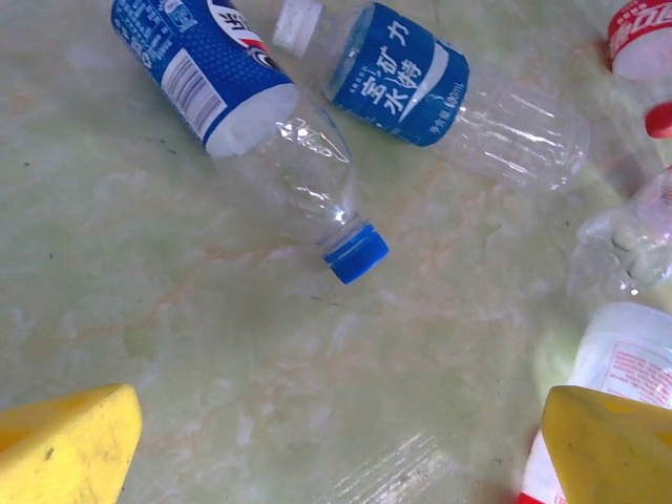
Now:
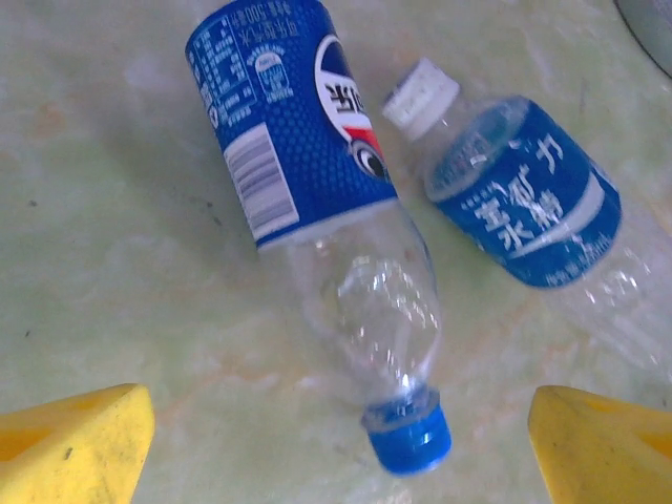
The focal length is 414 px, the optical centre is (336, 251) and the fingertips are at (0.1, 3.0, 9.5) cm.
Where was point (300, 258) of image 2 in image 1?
[236, 135]
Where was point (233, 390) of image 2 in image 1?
[220, 269]
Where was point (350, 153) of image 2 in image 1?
[249, 55]
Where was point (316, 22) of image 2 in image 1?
out of view
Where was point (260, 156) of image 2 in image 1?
[187, 72]
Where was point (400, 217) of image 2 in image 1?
[300, 94]
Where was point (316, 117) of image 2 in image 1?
[218, 34]
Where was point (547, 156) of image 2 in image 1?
[397, 35]
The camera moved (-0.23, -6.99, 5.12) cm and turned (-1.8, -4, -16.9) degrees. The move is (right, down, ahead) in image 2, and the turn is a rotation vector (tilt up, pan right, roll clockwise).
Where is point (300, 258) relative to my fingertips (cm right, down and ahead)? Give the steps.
Same point in image 1: (236, 135)
Lens distortion: small
Corrected for the turn = (236, 135) rotated by (1.8, 4, 16.9) degrees = (305, 102)
Disparity in y = 102 - 258 = -156 px
Pixels from centre = 102 - 251 = -149 px
Depth = (focal length × move down - pixels from centre × move ahead) / disparity = (414 × (-6.99) - (-149) × 5.12) / (-156) = (-2893.86 - (-762.88)) / (-156) = -2130.98 / (-156) = 13.7 cm
Right of the camera = (x - centre x) × depth / focal length = (300 - 336) × 13.7 / 414 = -1.2 cm
Down from the camera = (y - centre y) × depth / focal length = (258 - 251) × 13.7 / 414 = 0.2 cm
Offset = (right, down, depth) - fingertips = (-1.2, 0.2, 13.7) - (0.1, 3.0, 9.5) = (-1.3, -2.8, 4.2) cm
If I closed now, would that point be between the fingertips? no
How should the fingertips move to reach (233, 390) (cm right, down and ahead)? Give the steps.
Same point in image 1: (220, 269)
Lens distortion: small
Corrected for the turn = (220, 269) rotated by (1.8, 4, 16.9) degrees = (252, 226)
Disparity in y = 226 - 390 = -164 px
Pixels from centre = 226 - 251 = -25 px
Depth = (focal length × move down - pixels from centre × move ahead) / disparity = (414 × (-6.99) - (-25) × 5.12) / (-164) = (-2893.86 - (-128)) / (-164) = -2765.86 / (-164) = 16.9 cm
Right of the camera = (x - centre x) × depth / focal length = (233 - 336) × 16.9 / 414 = -4.2 cm
Down from the camera = (y - centre y) × depth / focal length = (390 - 251) × 16.9 / 414 = 5.7 cm
Offset = (right, down, depth) - fingertips = (-4.2, 5.7, 16.9) - (0.1, 3.0, 9.5) = (-4.3, 2.7, 7.4) cm
If I closed now, would that point be between the fingertips? no
